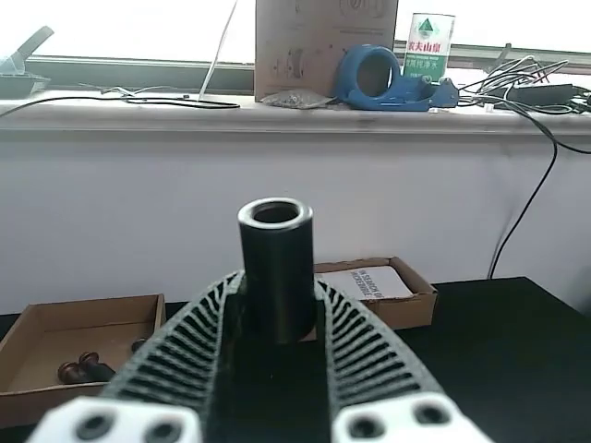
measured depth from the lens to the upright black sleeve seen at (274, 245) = 112 millimeters.
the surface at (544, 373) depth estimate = 468 millimeters.
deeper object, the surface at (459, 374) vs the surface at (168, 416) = The surface at (459, 374).
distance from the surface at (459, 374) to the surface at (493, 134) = 334 millimeters.
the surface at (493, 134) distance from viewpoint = 595 millimeters.
